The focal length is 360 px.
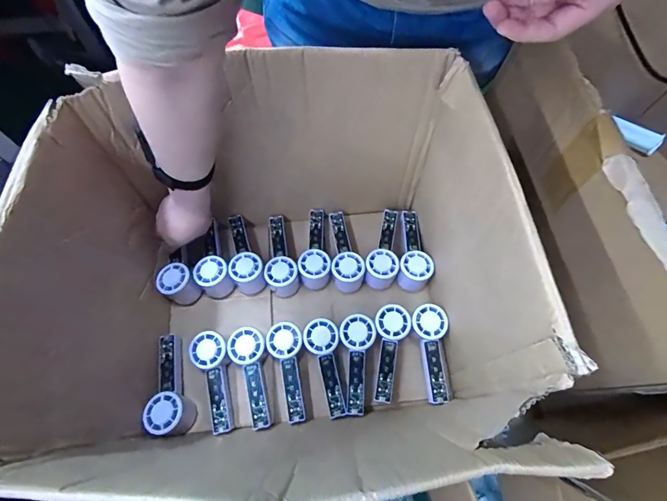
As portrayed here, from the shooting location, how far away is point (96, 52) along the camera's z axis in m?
1.601

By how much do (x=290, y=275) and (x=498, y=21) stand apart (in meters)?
0.454

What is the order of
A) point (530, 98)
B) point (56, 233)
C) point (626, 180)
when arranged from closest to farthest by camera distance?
point (626, 180) < point (56, 233) < point (530, 98)

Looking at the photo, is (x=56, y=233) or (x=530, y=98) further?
(x=530, y=98)

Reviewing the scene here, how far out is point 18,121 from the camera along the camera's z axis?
53.25 inches

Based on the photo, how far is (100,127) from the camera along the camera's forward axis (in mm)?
453

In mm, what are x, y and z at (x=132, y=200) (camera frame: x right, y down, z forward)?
(-315, -77, 564)

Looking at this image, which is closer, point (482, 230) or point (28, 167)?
point (28, 167)

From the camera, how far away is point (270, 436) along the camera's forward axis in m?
0.547

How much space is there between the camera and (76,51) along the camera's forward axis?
1515 mm

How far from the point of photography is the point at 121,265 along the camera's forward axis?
1.785 ft

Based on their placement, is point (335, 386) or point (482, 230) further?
point (335, 386)

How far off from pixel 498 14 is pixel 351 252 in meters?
0.413

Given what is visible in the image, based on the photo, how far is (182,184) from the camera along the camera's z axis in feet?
1.557

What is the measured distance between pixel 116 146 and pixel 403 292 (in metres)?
0.511

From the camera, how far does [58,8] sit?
137.5 cm

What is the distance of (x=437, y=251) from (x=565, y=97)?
0.287m

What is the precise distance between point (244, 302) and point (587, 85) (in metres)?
0.590

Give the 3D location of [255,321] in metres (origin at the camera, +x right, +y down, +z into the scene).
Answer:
(-0.142, 0.129, 0.658)

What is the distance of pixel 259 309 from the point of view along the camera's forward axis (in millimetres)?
662

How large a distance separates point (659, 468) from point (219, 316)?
2.007 ft

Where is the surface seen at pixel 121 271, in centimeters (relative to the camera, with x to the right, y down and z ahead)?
(-31.9, 3.2, 54.4)

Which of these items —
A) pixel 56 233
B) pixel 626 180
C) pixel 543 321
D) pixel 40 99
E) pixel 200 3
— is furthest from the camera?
pixel 40 99
